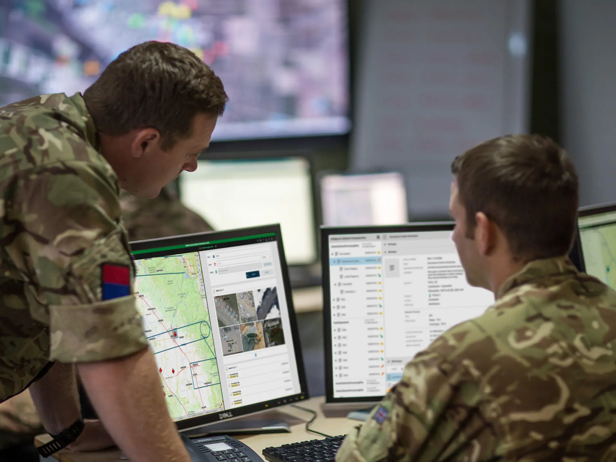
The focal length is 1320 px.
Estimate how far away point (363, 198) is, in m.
3.987
